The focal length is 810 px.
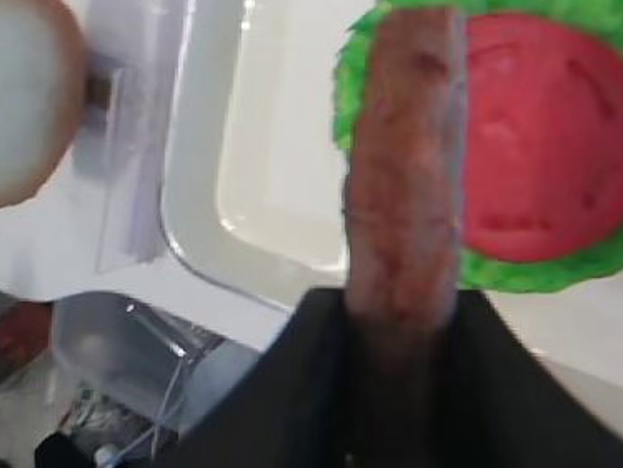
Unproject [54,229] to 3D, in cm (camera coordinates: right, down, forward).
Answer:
(-11.7, -0.3, 39.0)

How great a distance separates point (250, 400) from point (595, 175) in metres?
0.184

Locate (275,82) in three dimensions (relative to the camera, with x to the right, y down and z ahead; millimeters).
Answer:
(-14, -60, 321)

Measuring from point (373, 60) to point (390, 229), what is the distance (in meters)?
0.030

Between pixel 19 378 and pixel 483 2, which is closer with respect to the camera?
pixel 483 2

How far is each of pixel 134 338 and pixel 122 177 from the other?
803 millimetres

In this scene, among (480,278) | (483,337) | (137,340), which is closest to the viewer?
(483,337)

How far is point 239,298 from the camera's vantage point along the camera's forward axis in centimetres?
35.3

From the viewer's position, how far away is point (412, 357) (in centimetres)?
10.8

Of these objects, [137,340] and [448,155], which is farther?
[137,340]

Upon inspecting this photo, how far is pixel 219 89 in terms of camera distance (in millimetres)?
325

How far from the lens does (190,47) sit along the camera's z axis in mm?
309

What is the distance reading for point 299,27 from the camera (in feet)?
1.023

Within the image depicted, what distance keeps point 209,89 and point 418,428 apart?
0.232 m

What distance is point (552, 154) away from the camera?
0.809ft

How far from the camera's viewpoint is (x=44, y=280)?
401mm

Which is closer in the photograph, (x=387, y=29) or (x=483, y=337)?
(x=483, y=337)

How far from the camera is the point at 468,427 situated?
0.300 ft

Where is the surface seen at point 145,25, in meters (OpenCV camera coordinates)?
(-0.068, -0.086, 0.341)

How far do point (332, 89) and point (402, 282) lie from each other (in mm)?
215

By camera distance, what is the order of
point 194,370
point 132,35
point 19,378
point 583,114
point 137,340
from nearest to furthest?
point 583,114
point 132,35
point 194,370
point 137,340
point 19,378

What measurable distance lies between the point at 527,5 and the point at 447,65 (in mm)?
153

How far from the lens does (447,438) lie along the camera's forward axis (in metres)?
0.109
